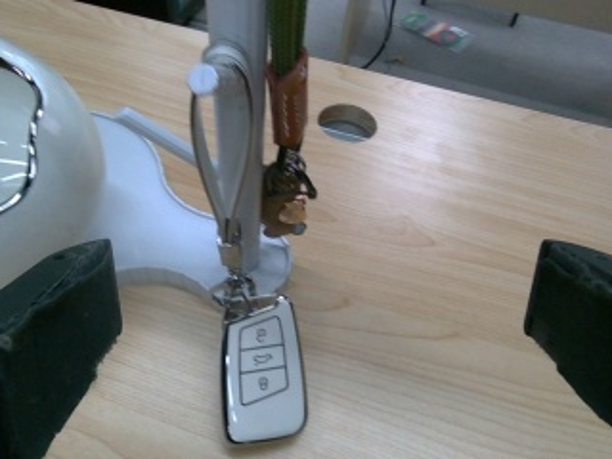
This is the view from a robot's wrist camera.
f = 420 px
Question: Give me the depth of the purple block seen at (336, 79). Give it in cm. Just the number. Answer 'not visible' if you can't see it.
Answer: not visible

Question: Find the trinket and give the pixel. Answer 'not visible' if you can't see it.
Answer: (287, 144)

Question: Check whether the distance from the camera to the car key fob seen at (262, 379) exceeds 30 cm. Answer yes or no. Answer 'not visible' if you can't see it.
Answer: No.

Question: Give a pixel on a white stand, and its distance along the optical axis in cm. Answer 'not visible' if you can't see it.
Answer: (238, 144), 16.2 cm

